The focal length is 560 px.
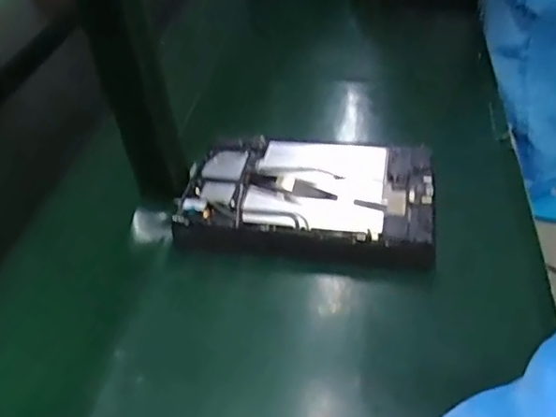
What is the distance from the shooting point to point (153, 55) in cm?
50.1

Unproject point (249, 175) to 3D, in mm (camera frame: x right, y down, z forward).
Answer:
(-29, -33, 566)

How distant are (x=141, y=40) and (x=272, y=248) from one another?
21.6 centimetres

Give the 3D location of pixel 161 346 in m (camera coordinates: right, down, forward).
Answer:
(-0.105, 0.124, 0.506)

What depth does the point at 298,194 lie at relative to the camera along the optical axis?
0.547 meters

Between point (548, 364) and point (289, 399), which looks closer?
point (548, 364)

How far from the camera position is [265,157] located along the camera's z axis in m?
0.605

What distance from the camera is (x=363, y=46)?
0.994m

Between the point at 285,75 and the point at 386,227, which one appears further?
the point at 285,75

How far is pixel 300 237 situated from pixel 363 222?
5.8 centimetres

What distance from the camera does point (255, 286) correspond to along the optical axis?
0.520 metres

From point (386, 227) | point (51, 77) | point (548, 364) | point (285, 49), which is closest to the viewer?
point (548, 364)

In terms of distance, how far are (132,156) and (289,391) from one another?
0.895 ft

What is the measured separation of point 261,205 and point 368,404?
21.2cm

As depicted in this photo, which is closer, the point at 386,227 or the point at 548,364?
the point at 548,364

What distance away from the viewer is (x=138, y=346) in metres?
0.501

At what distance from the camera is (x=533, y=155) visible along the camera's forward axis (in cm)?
87.9

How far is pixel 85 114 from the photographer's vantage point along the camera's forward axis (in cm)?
88.1

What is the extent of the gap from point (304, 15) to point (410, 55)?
25.1 centimetres

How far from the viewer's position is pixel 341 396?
1.718 ft

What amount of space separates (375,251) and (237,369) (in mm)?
168

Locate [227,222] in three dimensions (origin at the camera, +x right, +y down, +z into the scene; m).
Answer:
(-0.047, 0.013, 0.527)

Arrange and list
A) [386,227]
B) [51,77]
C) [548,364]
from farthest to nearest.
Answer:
[51,77]
[386,227]
[548,364]
